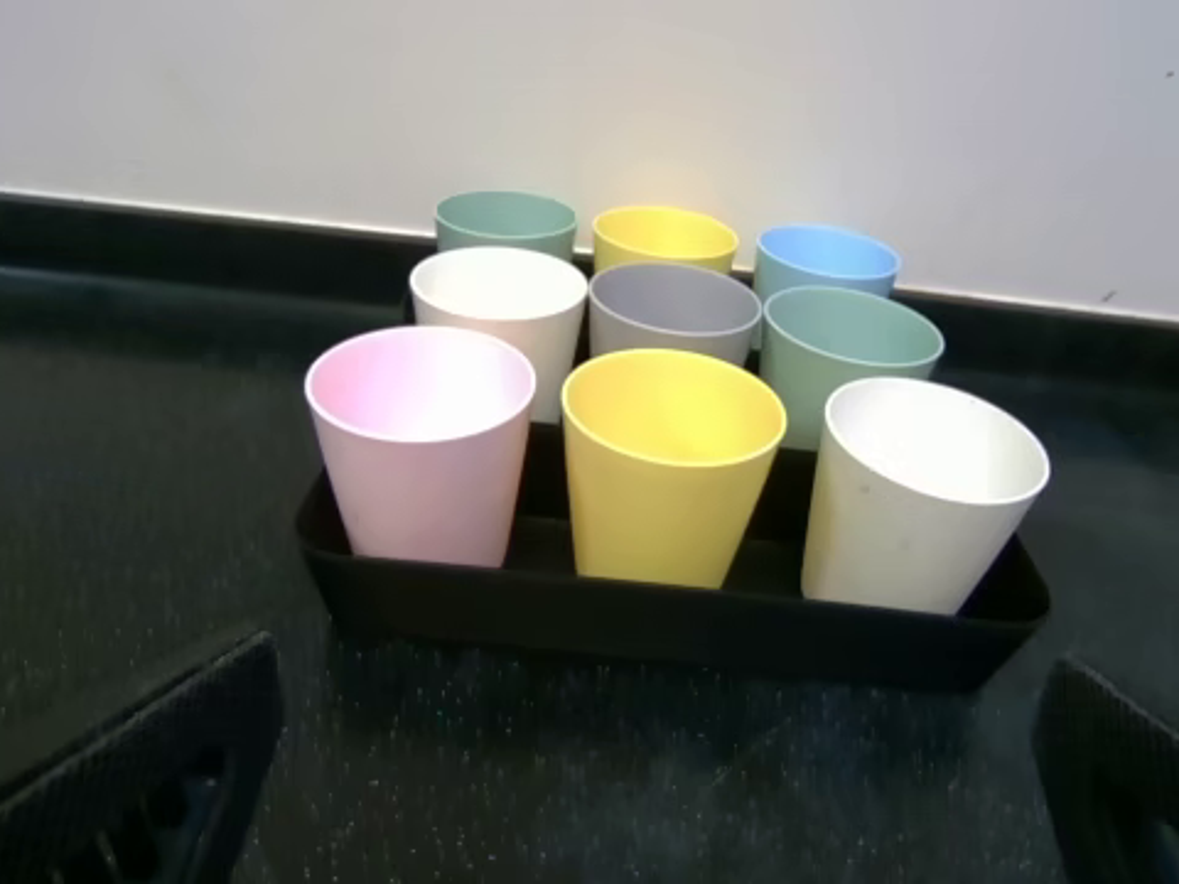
Looking at this photo, which side of the cream cup at x=919, y=492 holds the pink cup at x=421, y=443, right or left?
left

A person stands in front of the camera, facing it. Which of their hands, left or right, is nearer to the cream cup at x=919, y=492?
left

